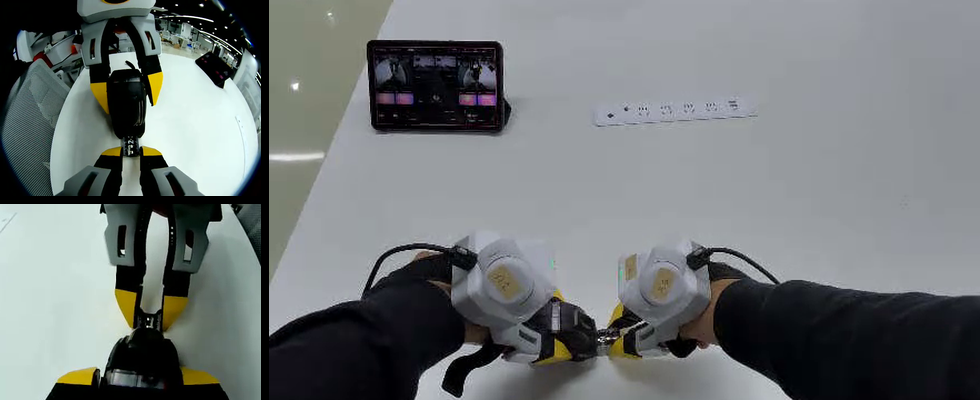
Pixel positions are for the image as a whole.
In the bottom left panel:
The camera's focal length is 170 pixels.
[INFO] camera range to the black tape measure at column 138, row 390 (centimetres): 7.4
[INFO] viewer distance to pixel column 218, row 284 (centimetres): 20.2
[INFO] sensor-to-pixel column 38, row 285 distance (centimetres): 22.9
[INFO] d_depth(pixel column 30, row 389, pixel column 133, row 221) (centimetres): 3.2
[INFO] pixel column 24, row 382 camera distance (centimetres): 16.2
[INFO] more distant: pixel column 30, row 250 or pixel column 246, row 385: pixel column 30, row 250
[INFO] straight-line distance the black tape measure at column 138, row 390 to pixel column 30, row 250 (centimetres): 31.3
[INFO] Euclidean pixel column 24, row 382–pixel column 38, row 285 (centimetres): 14.1
